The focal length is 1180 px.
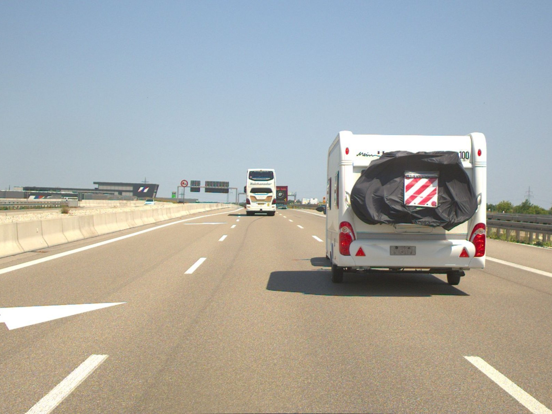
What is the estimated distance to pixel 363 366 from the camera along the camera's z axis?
1068 centimetres

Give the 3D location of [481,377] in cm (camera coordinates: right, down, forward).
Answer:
(175, 144, 1004)

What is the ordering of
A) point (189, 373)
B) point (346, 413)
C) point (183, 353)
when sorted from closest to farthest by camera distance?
point (346, 413)
point (189, 373)
point (183, 353)

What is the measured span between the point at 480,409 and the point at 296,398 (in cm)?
138

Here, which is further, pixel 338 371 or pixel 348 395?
pixel 338 371

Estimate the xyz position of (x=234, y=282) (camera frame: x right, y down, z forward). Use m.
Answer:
(-0.73, 1.31, 20.70)

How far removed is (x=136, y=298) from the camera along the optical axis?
1741cm

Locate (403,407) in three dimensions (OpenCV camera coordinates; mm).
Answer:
(924, 1443, 8540)

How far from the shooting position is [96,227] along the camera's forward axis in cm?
4243

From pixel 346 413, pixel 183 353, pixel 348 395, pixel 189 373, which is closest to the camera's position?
pixel 346 413

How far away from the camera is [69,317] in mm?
14584

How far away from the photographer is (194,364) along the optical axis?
10719 mm

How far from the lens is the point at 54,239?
33.6m

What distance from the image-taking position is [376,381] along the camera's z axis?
977 centimetres

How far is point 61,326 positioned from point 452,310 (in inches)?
211

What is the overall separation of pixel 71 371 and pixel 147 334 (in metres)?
2.65

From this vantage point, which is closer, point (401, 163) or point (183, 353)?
point (183, 353)

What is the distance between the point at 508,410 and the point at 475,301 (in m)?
8.86

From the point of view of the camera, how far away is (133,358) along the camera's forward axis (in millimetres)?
11066

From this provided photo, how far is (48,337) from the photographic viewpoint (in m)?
12.6

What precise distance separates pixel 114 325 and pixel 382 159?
502 centimetres

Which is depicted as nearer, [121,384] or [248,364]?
[121,384]

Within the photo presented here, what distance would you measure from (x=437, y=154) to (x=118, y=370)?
7.58 m
